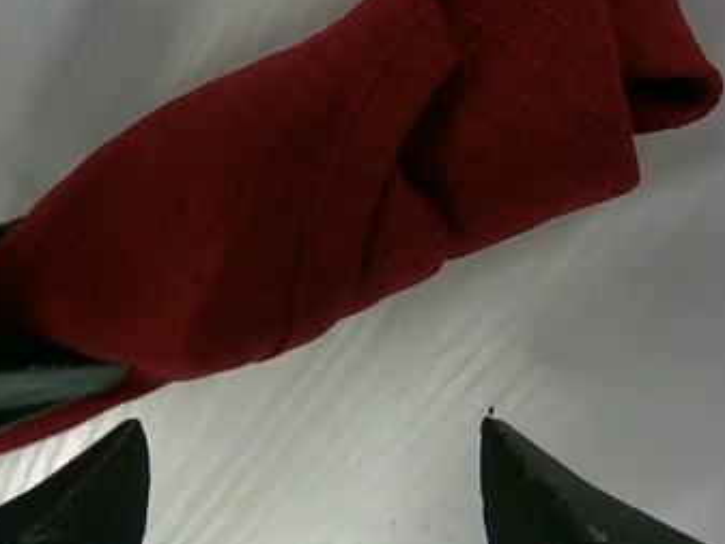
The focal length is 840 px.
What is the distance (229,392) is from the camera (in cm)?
20.0

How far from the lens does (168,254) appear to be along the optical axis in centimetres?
15.0

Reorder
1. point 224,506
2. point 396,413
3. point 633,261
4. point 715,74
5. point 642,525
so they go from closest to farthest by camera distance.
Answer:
point 642,525
point 715,74
point 633,261
point 396,413
point 224,506

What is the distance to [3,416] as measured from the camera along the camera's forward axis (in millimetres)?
175

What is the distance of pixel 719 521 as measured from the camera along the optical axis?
0.548ft

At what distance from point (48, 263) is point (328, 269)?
0.186 feet

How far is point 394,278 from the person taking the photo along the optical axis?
149mm

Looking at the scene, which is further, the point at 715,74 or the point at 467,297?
the point at 467,297

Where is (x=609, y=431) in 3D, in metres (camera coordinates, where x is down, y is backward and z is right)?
(0.032, -0.169, 0.049)

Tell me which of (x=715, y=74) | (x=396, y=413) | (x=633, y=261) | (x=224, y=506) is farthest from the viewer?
(x=224, y=506)

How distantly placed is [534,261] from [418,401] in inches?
1.61

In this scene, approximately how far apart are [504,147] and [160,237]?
0.204 feet

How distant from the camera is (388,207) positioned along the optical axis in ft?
0.45

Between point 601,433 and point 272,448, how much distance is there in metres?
0.08

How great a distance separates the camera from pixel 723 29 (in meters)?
0.14

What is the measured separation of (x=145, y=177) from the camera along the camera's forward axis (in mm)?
150

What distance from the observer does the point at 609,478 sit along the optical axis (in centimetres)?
17.2

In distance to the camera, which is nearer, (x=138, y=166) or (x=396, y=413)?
(x=138, y=166)

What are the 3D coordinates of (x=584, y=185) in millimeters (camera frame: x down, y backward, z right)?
(-14, -137, 35)

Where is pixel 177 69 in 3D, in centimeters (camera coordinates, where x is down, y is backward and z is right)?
(-4.3, -17.8, -3.9)

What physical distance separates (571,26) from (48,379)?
0.389 feet

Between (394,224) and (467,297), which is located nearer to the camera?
(394,224)

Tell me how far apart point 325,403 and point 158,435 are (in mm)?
50
